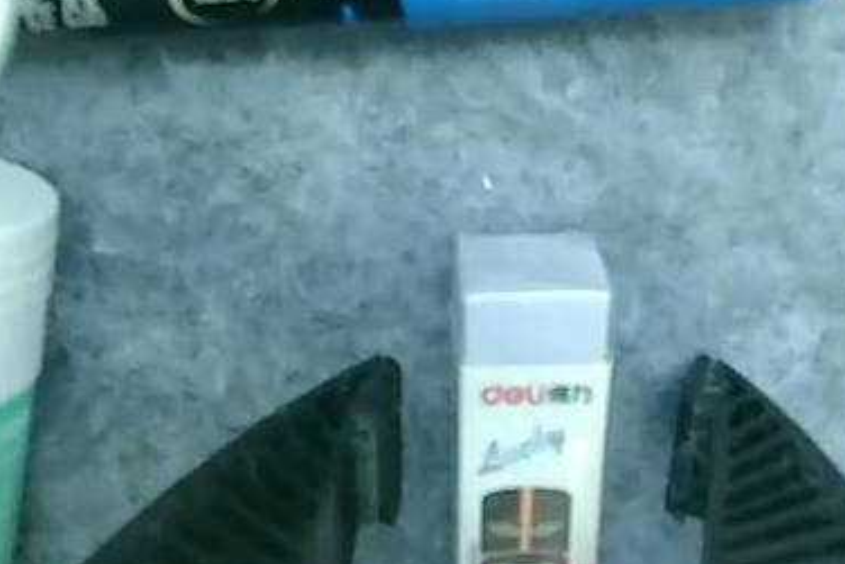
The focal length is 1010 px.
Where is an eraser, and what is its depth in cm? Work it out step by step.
Position in the image: (533, 472)
Edges: (457, 484), (601, 485)
Size in pixels = sqrt((601 - 457)^2 + (485 - 484)^2) = 144 px
Actual size: about 1.5 cm
Depth = focal length * actual size / size in pixels = 1010 * 1.5 / 144 = 10.5 cm
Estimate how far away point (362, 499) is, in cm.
11.0
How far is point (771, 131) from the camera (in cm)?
10.9
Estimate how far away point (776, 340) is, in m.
0.118
